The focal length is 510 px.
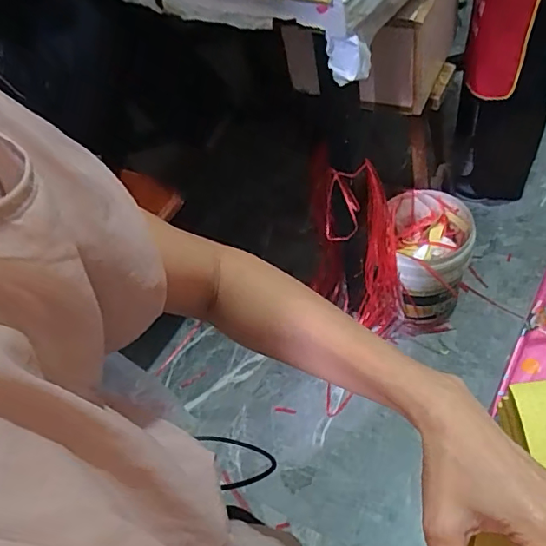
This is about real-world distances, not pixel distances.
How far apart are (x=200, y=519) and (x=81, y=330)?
14.0cm

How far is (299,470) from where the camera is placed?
116.6cm

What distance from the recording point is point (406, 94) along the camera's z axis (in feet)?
3.708

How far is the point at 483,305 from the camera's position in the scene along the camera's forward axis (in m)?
1.343

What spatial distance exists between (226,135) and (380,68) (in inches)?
27.52

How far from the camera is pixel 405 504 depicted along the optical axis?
105.6 cm

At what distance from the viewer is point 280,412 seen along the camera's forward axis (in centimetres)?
127.9

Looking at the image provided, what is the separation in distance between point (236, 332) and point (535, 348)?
0.927 feet

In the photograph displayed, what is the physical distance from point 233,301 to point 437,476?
0.615 feet

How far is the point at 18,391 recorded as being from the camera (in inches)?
8.56

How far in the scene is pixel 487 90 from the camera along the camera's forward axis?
129.5 cm

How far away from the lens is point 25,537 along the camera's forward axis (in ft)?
0.627

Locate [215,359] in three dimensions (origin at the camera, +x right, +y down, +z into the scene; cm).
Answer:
(-13.9, 25.2, 141.6)

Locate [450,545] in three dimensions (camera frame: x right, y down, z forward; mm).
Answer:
(98, 150, 245)

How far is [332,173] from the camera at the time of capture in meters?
1.051

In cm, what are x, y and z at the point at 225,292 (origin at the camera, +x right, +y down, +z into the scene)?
(-2.9, 1.9, 37.7)
